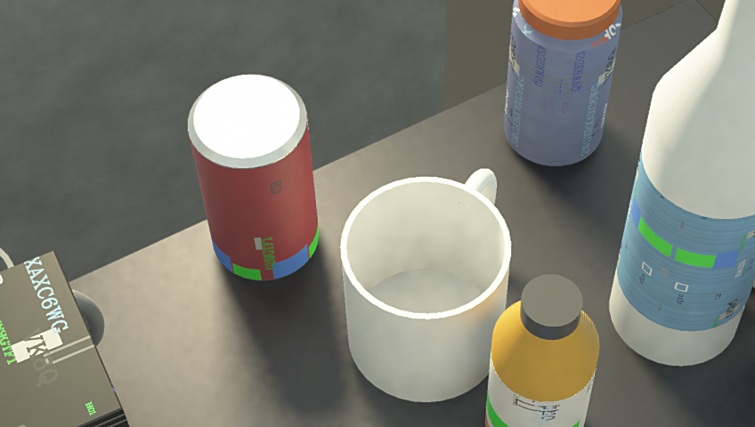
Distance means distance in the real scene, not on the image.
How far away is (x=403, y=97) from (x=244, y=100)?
74.4 cm

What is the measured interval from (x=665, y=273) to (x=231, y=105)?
0.253 meters

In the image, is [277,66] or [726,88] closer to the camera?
[726,88]

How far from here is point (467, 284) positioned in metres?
0.853

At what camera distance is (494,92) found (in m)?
0.943

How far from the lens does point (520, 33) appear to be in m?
0.823

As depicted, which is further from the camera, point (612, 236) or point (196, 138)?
point (612, 236)

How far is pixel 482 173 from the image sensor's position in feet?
2.641

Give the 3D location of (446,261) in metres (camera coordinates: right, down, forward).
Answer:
(0.041, 0.029, 0.849)

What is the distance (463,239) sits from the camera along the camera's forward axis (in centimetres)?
82.2

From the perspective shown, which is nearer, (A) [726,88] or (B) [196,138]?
(A) [726,88]

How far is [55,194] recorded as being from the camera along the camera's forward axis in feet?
4.427

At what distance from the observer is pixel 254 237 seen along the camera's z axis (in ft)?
2.686

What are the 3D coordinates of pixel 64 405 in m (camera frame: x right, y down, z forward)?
(-0.143, 0.088, 0.649)

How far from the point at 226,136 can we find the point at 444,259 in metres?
0.160

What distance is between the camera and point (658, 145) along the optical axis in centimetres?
69.0

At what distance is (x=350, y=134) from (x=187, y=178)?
0.192 meters

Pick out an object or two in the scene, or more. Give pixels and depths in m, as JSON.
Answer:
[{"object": "mug", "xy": [426, 272], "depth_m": 0.858}, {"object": "can", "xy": [255, 175], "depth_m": 0.771}]
